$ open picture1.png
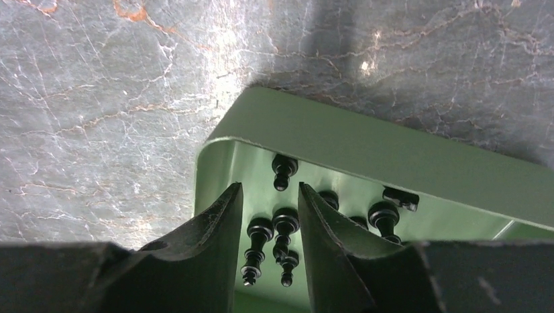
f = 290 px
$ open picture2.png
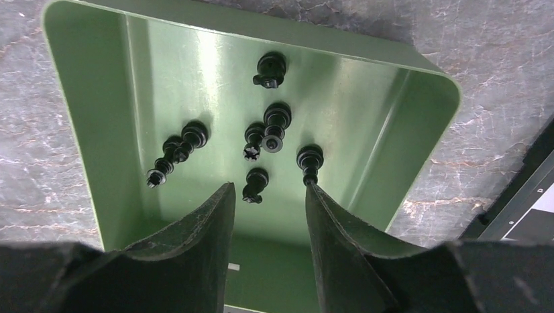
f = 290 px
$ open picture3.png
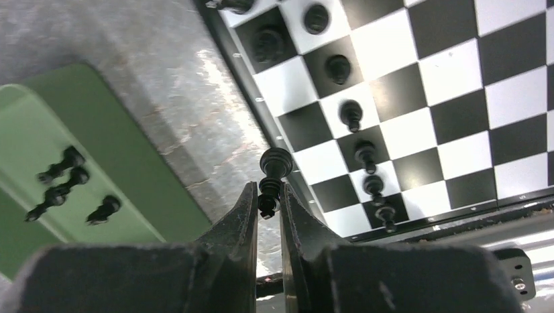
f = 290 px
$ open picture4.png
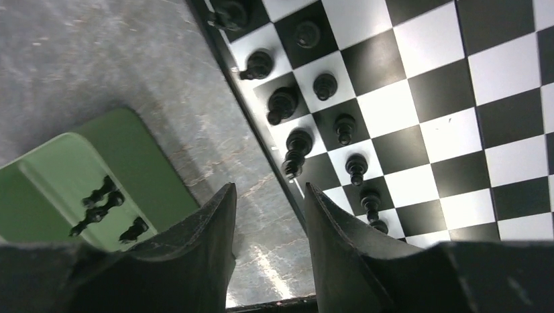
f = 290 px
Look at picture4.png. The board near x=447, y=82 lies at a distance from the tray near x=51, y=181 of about 384 mm.
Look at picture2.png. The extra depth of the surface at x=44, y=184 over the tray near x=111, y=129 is 80 mm.
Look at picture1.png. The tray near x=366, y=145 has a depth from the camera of 120 mm.
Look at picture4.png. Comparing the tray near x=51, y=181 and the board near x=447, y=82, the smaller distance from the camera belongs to the board.
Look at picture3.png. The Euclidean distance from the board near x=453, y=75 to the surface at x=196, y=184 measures 213 mm.
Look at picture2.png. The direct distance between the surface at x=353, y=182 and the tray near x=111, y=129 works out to 174 mm.
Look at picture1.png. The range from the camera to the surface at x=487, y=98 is 139 mm.
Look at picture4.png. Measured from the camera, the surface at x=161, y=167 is 253 mm away.
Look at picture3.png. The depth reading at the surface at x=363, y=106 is 190 mm.
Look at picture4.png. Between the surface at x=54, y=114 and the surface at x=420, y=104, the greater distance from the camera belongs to the surface at x=54, y=114.
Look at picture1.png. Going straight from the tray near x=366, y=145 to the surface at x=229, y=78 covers 79 mm.
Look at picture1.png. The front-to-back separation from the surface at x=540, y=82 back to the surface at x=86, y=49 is 21 mm.
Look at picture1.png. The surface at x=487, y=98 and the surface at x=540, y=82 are 21 mm apart.
